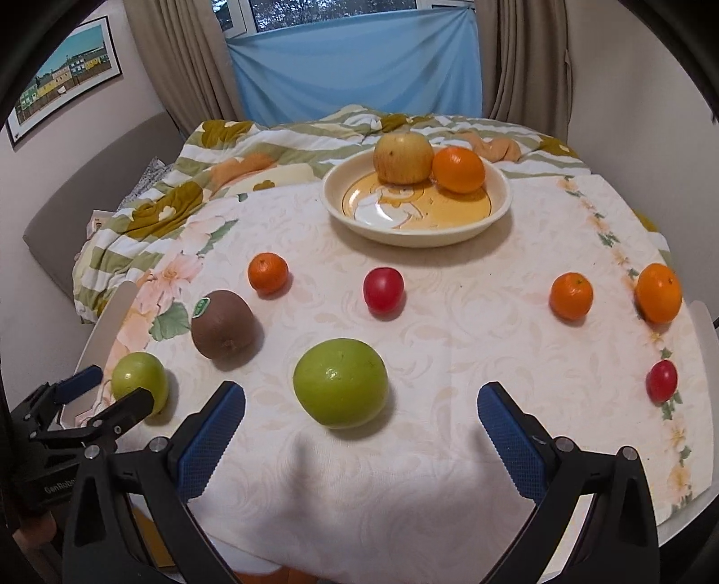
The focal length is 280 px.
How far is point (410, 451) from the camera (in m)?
0.14
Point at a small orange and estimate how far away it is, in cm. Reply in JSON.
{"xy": [458, 169], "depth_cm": 24.5}
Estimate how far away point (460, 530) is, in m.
0.11
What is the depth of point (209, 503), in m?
0.13
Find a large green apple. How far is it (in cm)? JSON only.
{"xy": [340, 382], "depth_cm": 13.0}
